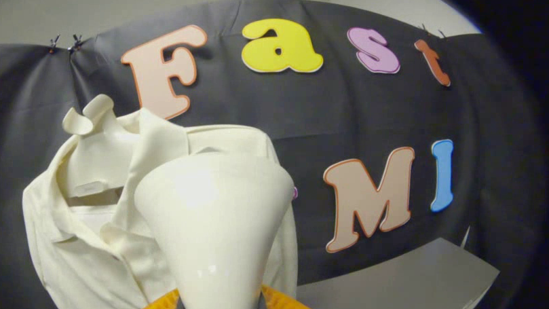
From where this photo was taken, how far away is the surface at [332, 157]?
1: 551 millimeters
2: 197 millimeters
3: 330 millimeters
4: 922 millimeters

1

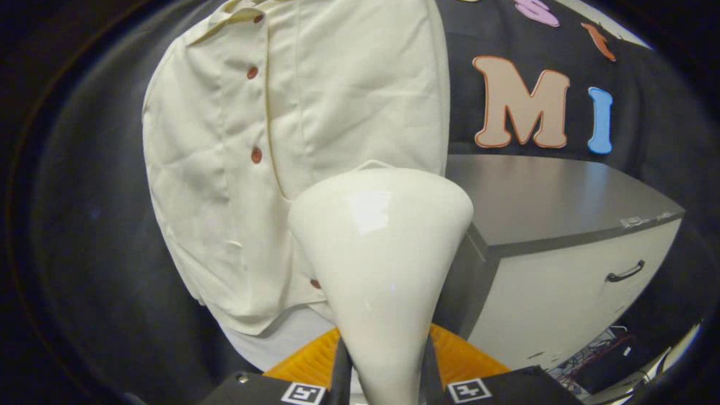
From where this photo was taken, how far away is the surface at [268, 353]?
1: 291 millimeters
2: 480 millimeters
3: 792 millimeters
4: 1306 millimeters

1

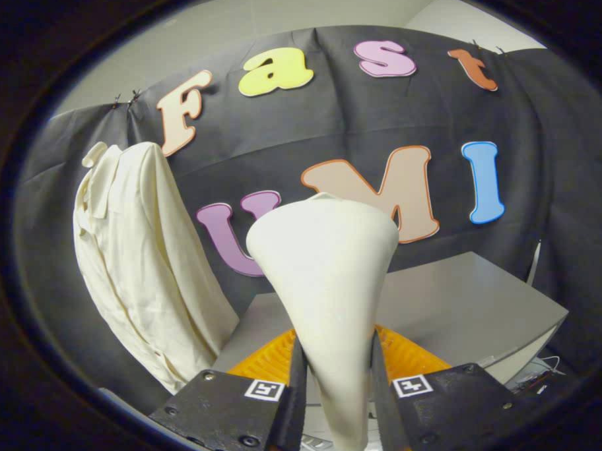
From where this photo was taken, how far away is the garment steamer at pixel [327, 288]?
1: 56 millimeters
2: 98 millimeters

2

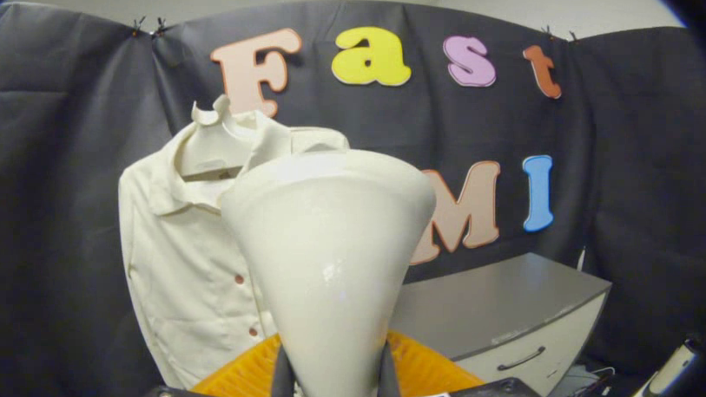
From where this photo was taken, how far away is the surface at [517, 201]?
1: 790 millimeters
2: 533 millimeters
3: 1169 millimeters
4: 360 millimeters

1

